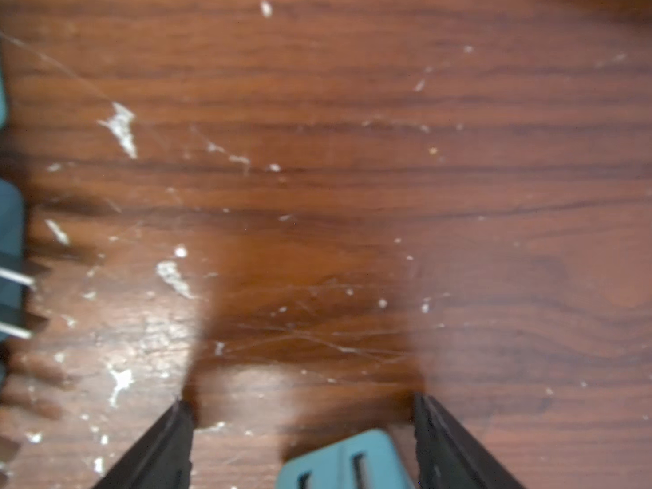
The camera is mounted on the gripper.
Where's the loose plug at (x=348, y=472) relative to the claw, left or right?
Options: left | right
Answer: right
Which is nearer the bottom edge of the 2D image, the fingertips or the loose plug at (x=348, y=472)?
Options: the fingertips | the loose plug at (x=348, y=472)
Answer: the loose plug at (x=348, y=472)
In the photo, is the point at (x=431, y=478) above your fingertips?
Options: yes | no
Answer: no
